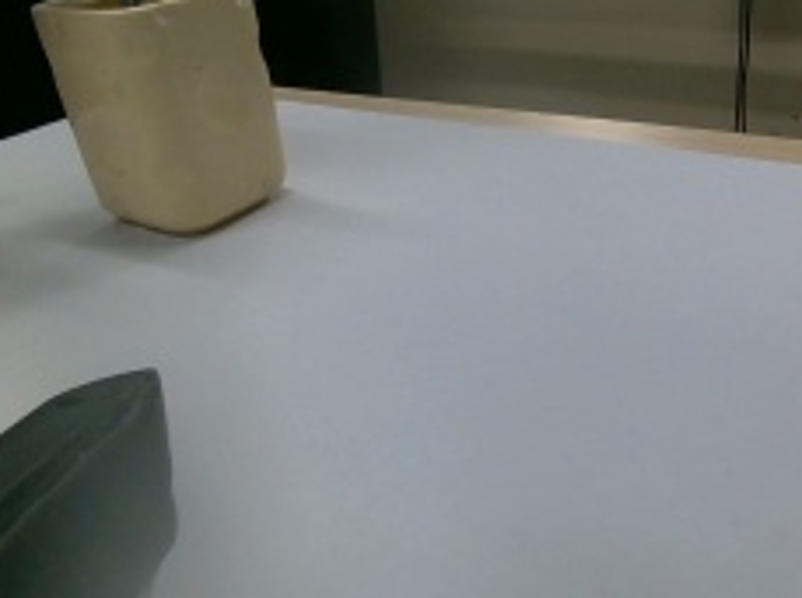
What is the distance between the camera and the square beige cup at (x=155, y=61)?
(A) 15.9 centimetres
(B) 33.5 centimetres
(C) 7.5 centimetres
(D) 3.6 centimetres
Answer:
(B) 33.5 centimetres
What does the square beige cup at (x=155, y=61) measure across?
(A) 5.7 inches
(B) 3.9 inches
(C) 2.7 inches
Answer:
(B) 3.9 inches
